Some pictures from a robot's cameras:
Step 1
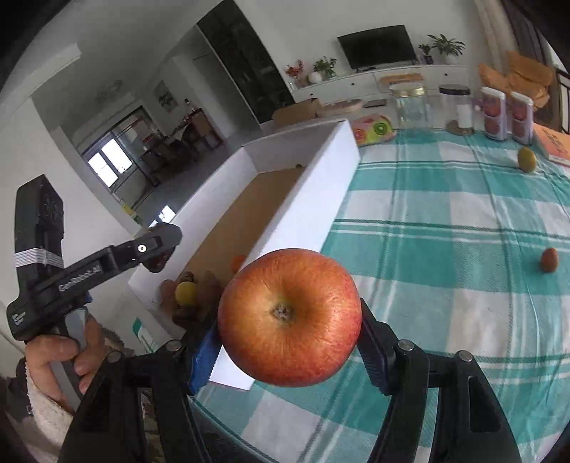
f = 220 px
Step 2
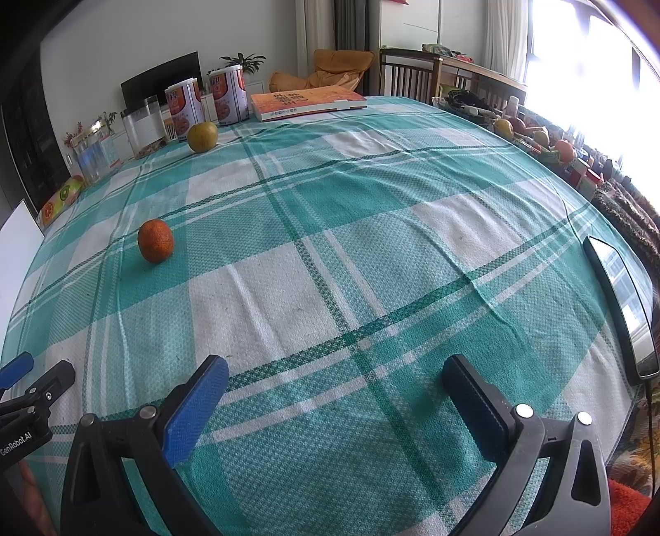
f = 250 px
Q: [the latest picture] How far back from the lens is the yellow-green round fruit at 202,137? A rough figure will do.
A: approx. 278 mm
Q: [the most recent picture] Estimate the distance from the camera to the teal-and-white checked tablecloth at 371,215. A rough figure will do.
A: approx. 184 mm
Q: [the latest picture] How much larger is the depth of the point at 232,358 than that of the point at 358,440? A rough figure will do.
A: approx. 24 mm
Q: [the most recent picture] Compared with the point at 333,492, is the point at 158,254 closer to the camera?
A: nope
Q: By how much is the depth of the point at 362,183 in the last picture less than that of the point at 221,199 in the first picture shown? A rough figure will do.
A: 296 mm
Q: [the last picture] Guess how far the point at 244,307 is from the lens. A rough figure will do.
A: approx. 136 mm
